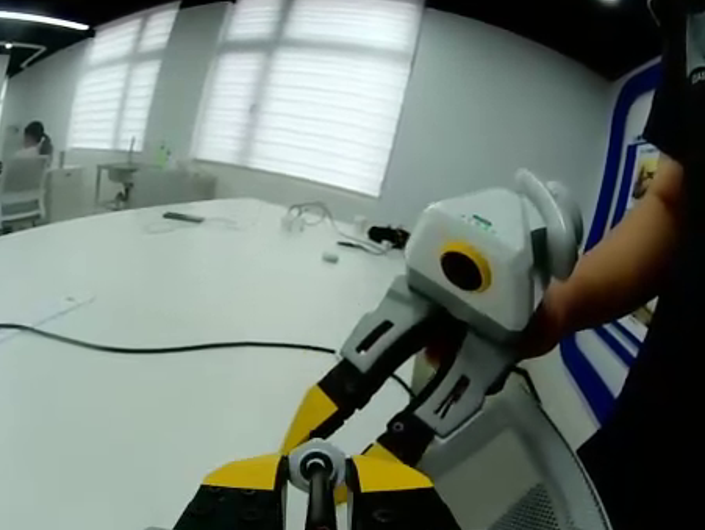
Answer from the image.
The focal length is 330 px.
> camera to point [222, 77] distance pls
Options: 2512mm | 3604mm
2512mm
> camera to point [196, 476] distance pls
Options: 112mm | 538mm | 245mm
245mm
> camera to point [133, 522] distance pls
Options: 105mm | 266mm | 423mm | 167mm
167mm
